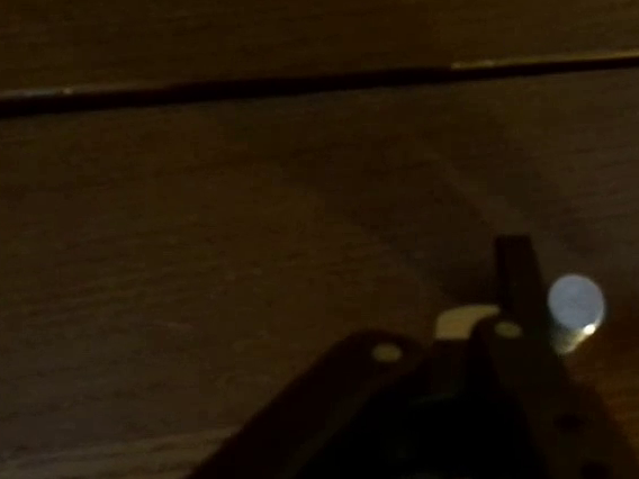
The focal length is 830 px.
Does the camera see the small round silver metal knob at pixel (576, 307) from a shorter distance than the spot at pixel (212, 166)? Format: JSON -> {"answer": true}
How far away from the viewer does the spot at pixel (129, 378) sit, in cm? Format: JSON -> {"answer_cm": 16.4}
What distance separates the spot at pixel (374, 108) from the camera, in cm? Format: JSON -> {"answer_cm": 18.4}
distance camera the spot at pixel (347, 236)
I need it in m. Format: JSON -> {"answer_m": 0.173}
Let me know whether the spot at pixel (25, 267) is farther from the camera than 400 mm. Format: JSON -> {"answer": false}
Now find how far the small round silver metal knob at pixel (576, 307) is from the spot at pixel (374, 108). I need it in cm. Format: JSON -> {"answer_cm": 6.5}
